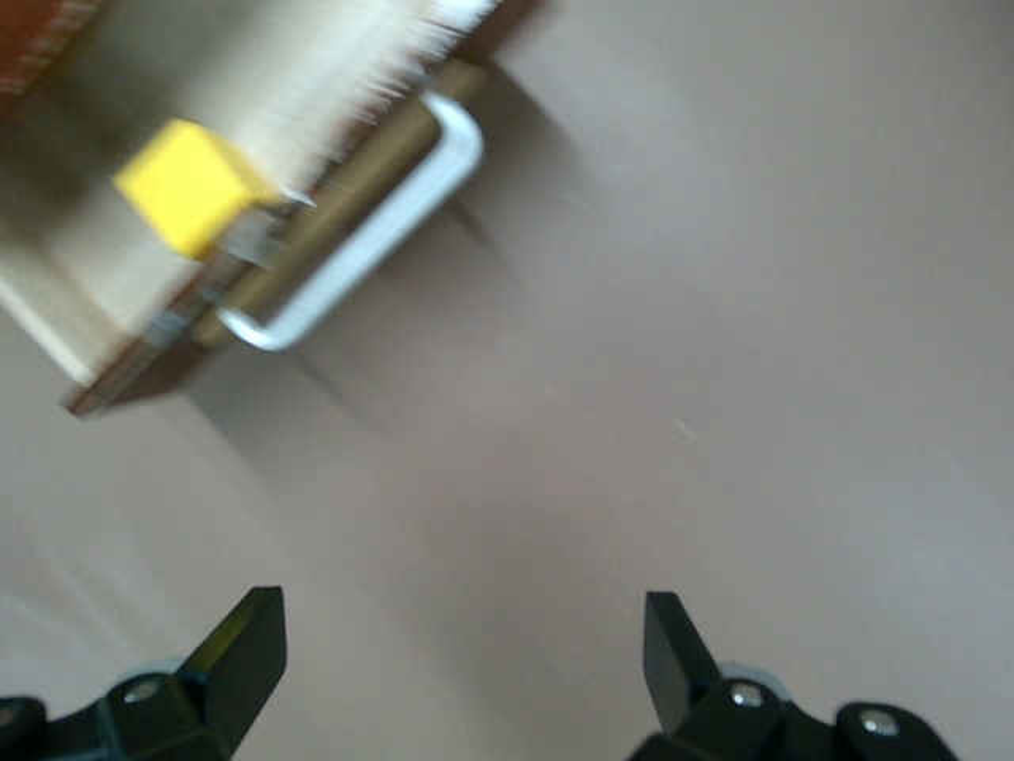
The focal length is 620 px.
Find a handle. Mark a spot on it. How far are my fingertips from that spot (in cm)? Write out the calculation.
Where the fingertips would meet: at (470, 606), depth ≈ 16.4 cm
Handle: at (449, 165), depth ≈ 31.8 cm
Ahead = object depth − fingertip depth = 31.8 − 16.4 = 15.4 cm
Right of the fingertips ≈ -2.1 cm
Down from the fingertips ≈ -17.3 cm
Total distance = √(ahead² + right² + down²) = √(15.4² + (-2.1)² + (-17.3)²) = 23.3 cm
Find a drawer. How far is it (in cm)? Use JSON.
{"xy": [333, 91], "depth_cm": 34.2}
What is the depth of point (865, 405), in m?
0.436
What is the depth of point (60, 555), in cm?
52.8
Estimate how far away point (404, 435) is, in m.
0.479
